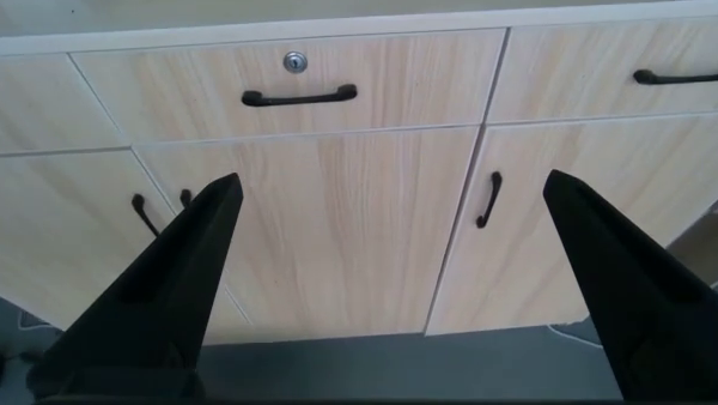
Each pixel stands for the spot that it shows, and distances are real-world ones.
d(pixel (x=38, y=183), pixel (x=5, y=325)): 102 centimeters.
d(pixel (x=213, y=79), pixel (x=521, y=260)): 75 centimeters.
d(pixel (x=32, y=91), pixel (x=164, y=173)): 17 centimeters.
